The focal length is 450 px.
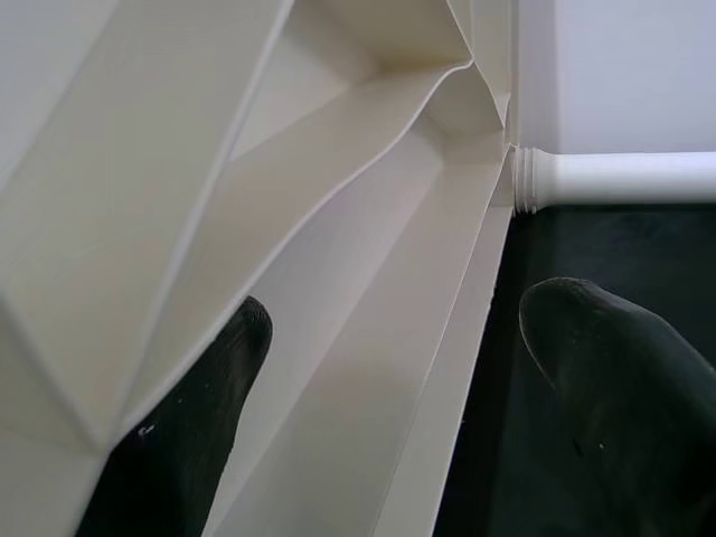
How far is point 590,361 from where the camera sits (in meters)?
0.077

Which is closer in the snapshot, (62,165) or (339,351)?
(62,165)

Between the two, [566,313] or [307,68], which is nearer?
[566,313]

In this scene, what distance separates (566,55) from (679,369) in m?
0.419

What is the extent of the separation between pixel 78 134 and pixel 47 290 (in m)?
0.025

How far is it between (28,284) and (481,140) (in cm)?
24.9

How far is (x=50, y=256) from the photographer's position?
2.46 inches

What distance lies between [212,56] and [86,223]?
31 millimetres

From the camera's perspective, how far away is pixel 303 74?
0.159 m

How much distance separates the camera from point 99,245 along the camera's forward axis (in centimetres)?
6.2

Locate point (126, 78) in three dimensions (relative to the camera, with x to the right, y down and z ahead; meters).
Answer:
(-0.037, -0.029, 0.072)

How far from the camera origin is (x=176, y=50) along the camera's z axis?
7.2 centimetres

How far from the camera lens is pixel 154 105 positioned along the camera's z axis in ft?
0.225

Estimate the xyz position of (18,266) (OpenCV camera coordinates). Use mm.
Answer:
(-47, 1, 62)

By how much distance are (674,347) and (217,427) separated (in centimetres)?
7.0

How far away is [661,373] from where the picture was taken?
0.208 feet

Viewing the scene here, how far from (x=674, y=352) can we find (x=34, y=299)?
0.089 m

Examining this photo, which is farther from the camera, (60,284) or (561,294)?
(561,294)

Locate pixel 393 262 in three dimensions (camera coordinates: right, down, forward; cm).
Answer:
(1.7, 0.1, 22.7)

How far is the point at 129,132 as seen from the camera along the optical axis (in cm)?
6.8

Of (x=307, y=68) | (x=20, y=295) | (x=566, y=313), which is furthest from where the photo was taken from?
(x=307, y=68)

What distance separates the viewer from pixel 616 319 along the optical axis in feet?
0.236

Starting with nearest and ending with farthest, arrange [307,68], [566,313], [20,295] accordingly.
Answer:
[20,295] → [566,313] → [307,68]
